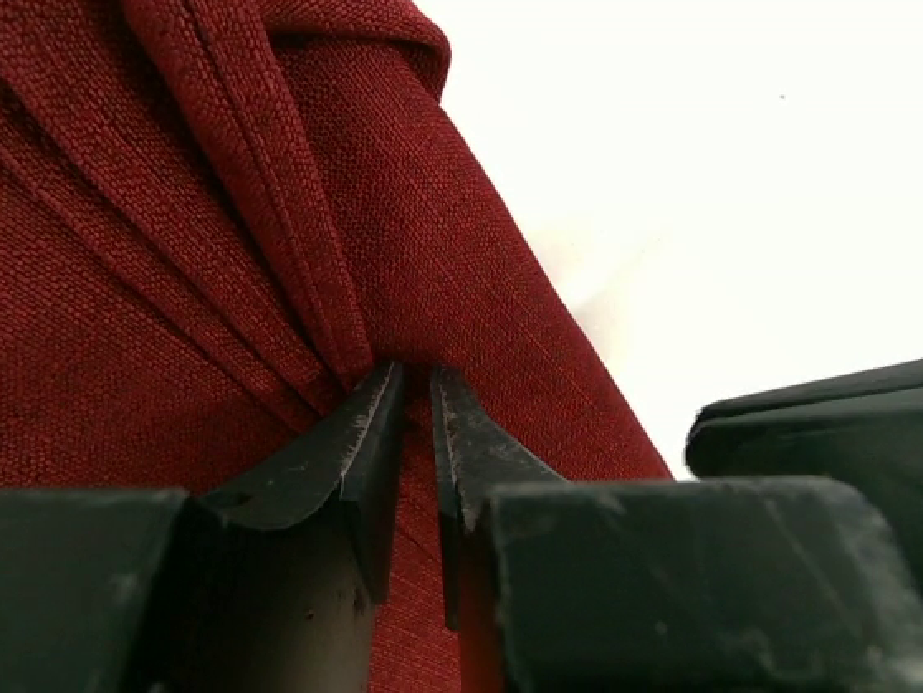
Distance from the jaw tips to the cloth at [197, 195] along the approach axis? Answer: 6 mm.
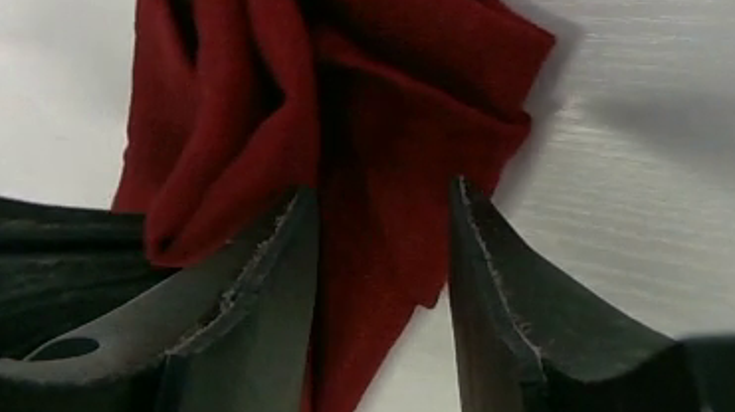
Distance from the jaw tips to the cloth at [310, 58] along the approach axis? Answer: 37 mm.
